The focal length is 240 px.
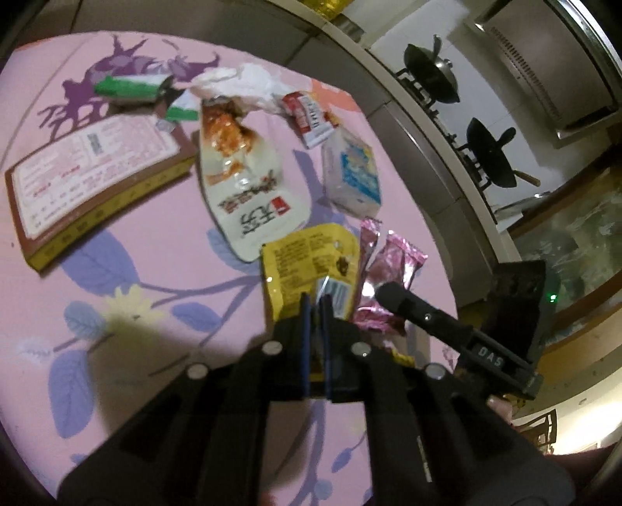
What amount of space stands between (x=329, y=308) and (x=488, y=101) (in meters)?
1.330

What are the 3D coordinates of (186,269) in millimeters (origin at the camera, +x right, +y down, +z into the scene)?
(-72, 13, 122)

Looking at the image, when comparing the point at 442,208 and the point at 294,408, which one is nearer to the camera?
the point at 294,408

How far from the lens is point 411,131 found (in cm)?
63.3

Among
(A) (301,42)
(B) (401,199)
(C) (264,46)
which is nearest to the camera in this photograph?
(B) (401,199)

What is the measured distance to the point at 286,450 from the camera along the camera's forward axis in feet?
0.363

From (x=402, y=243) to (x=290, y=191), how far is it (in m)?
0.104

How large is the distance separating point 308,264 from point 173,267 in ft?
0.251

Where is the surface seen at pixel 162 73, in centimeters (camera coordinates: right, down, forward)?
(-15.3, -17.3, 15.7)

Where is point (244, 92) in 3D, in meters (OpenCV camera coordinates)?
(-0.071, -0.156, 0.201)

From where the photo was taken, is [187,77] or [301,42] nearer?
[187,77]

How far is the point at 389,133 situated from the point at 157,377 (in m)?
0.782

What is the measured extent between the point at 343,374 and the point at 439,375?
3.3 cm

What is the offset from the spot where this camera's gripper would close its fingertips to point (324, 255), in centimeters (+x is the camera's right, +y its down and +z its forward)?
(0.5, -3.0, 0.2)

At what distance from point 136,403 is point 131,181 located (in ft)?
0.365

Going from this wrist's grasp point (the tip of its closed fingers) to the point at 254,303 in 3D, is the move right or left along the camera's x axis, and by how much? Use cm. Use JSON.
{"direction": "left", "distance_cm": 3.7}

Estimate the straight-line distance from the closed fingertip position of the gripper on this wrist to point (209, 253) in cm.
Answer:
7.0

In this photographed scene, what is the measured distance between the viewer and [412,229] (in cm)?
36.8

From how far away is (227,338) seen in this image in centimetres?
12.2

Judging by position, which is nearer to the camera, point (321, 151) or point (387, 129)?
point (321, 151)

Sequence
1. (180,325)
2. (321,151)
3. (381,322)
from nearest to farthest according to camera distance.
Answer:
(180,325), (381,322), (321,151)

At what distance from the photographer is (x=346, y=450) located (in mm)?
137

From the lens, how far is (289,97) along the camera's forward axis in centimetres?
22.9

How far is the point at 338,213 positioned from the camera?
0.243 m

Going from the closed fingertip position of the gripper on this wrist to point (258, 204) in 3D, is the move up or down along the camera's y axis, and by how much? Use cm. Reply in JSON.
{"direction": "up", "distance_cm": 6.5}

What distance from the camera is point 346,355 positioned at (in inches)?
3.15

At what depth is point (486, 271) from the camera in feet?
2.219
